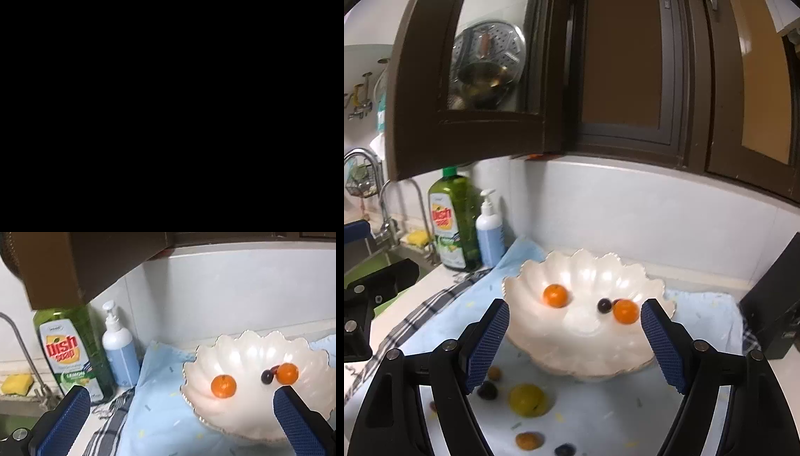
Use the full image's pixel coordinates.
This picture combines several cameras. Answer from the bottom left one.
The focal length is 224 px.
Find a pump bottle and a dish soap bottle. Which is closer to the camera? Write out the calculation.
Pump bottle: pixel (121, 349), depth ≈ 40.2 cm
Dish soap bottle: pixel (72, 356), depth ≈ 35.2 cm
Depths: 35.2 < 40.2
Answer: dish soap bottle
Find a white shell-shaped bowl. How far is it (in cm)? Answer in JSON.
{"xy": [261, 421], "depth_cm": 33.0}
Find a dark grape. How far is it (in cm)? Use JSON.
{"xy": [266, 377], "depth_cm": 40.0}
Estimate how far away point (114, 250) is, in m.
0.186
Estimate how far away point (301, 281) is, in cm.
44.9
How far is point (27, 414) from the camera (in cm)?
40.9
